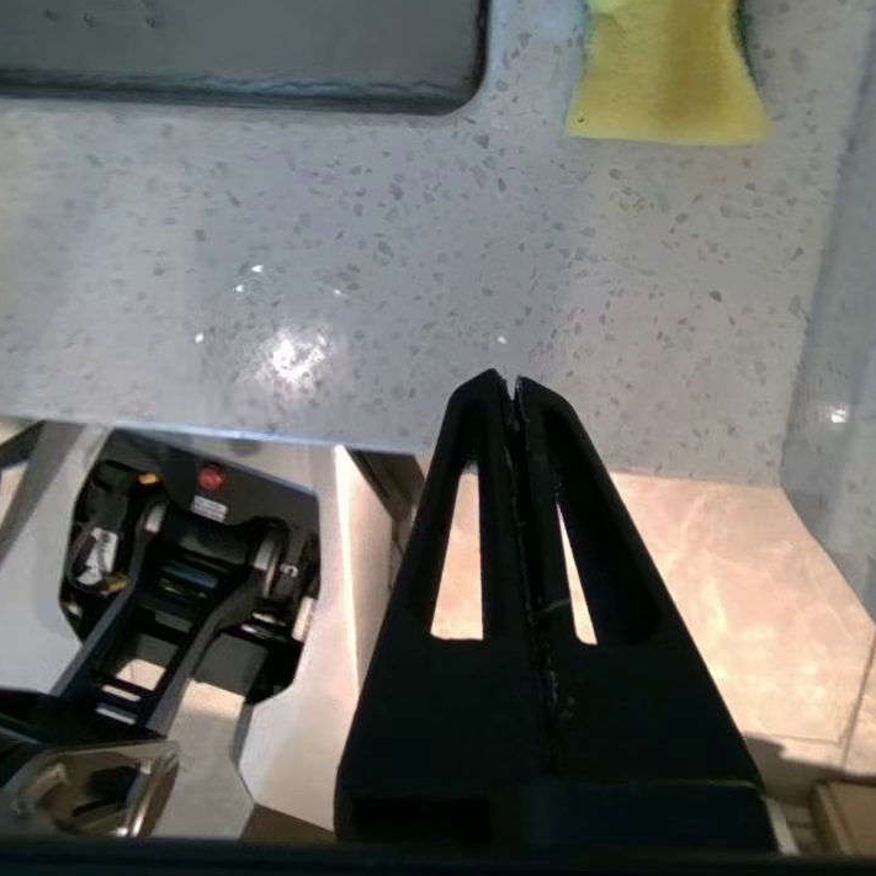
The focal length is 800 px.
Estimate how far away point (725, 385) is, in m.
0.23
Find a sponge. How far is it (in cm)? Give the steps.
Position in the image: (663, 68)
Opposite edges: (583, 67), (748, 67)
Size in pixels = 748 - 583 = 165 px
Actual size ~ 4.2 cm
Distance = focal length * actual size / size in pixels = 800 * 4.2 / 165 = 20.4 cm
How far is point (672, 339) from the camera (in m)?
0.23
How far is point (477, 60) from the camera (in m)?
0.23
